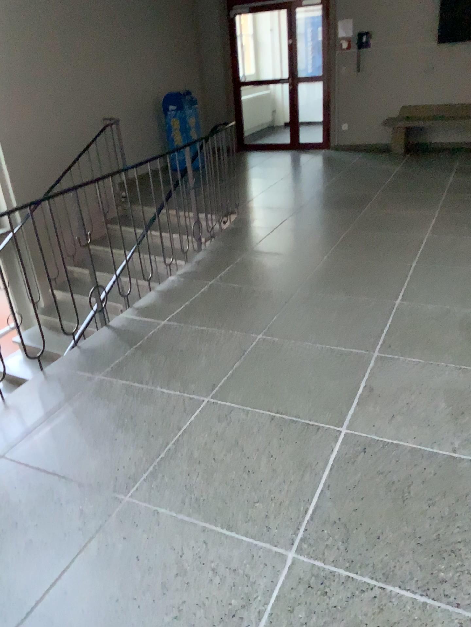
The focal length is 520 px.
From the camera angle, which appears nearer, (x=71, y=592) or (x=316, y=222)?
(x=71, y=592)

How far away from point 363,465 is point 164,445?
2.79 ft

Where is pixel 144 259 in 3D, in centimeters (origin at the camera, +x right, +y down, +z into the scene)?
(-78, -41, 451)

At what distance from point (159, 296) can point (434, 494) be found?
7.74 ft

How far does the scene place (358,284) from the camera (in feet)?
11.9

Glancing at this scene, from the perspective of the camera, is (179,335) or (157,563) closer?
(157,563)

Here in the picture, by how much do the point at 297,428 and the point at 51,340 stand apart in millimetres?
1559

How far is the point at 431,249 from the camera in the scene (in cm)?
408

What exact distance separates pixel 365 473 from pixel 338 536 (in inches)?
12.8

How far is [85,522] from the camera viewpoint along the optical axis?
1929mm

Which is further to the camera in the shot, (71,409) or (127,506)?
(71,409)

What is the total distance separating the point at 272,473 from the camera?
208 centimetres

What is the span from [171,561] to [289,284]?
2.31 m

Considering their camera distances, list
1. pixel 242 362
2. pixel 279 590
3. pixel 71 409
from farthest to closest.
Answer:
pixel 242 362 > pixel 71 409 > pixel 279 590

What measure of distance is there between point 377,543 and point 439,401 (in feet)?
2.84

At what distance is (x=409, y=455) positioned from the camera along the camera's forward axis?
2090 millimetres

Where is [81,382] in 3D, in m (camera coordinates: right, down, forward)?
(-0.83, 0.41, 2.79)

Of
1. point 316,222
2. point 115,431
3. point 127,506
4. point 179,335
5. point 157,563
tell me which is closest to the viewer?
point 157,563

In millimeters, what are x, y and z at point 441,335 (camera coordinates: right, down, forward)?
(1162, 162, 2914)

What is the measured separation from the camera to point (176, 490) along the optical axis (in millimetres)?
2037

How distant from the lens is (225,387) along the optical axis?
2646 mm

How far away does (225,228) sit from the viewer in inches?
193

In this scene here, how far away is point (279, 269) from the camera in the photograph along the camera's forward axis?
13.1 feet
